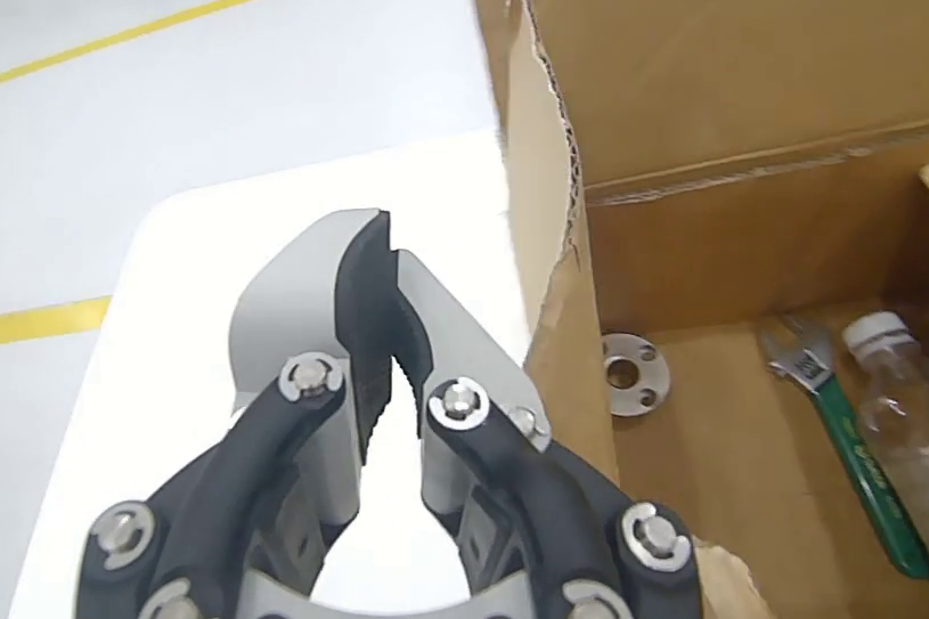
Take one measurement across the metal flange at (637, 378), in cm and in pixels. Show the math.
Real size ≈ 5.2 cm
Edge pixels: (634, 334), (641, 415)
Apparent size = √((641 - 634)² + (415 - 334)²) = 81 px
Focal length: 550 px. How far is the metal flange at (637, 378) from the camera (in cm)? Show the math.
Depth = focal length × real size / apparent size = 550 × 5.2 / 81 = 35.3 cm
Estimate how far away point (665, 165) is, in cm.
25.7
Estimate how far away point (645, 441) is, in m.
0.339
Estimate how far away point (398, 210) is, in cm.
50.7
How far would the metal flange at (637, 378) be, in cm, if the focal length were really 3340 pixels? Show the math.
Depth = focal length × real size / apparent size = 3340 × 5.2 / 81 = 214.4 cm
